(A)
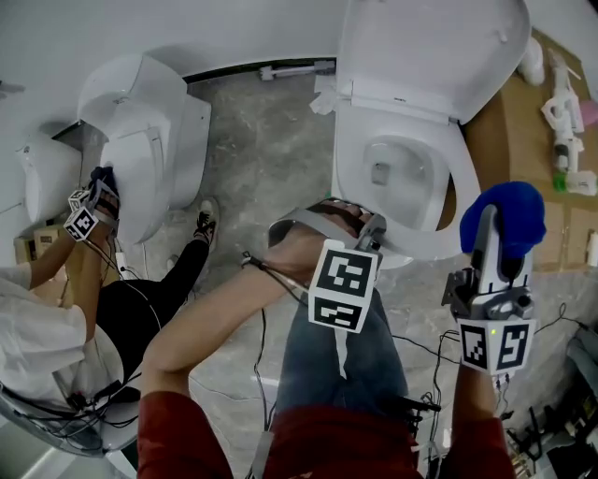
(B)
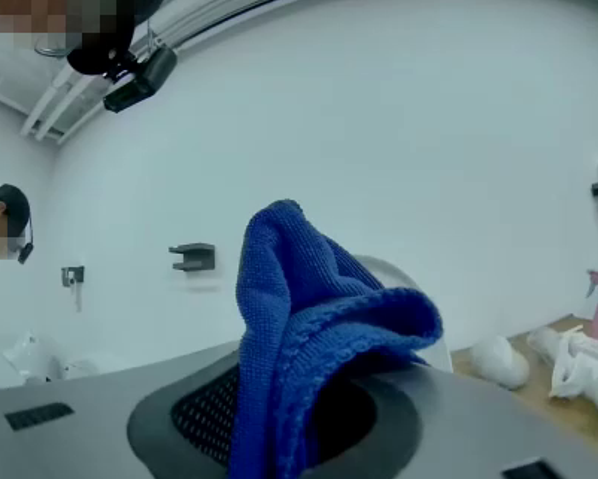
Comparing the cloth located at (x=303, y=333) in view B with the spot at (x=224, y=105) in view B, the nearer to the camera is the cloth located at (x=303, y=333) in view B.
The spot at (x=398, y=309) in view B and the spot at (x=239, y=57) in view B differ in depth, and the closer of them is the spot at (x=398, y=309) in view B.
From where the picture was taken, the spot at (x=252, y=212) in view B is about 89.4 cm away.
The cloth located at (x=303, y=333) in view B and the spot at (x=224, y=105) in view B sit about 131.0 cm from each other.
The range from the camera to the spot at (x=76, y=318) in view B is 117.5 cm.
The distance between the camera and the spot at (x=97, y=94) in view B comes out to 163.8 cm.
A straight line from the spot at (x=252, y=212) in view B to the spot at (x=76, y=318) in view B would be 163.2 cm long.
